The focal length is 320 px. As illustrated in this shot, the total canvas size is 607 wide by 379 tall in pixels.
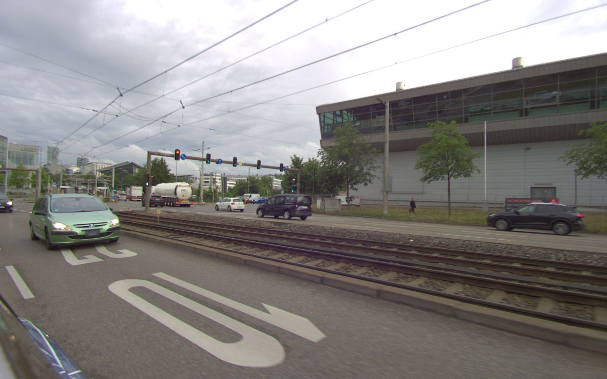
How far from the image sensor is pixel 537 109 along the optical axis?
34.2 meters

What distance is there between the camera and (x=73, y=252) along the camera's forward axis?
8.34m

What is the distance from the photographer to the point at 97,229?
9517mm

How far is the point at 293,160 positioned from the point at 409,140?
21.1 meters

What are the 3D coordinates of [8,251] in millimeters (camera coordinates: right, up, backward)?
(-7905, -1671, -8594)

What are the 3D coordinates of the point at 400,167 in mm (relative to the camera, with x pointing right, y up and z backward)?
(15334, 3129, -47528)

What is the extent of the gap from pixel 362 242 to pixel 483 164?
37.2 m

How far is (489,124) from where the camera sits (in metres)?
36.9

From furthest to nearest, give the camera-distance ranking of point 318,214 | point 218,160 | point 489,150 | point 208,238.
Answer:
point 489,150, point 218,160, point 318,214, point 208,238

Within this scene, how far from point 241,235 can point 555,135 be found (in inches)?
1532

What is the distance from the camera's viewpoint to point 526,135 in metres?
36.4

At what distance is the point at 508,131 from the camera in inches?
1425

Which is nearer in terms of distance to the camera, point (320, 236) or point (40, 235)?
point (40, 235)

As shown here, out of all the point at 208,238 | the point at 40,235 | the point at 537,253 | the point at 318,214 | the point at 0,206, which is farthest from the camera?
the point at 0,206

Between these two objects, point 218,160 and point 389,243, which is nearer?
point 389,243

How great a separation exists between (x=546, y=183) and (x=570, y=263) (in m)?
37.3

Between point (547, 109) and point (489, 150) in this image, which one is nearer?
point (547, 109)

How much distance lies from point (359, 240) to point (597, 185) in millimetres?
38016

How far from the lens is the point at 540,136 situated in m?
37.5

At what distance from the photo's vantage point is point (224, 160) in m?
33.8

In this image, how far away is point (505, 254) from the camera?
866 cm

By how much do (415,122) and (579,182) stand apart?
18.8 meters

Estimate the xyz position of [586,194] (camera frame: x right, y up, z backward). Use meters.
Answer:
(31.59, -0.66, -34.59)
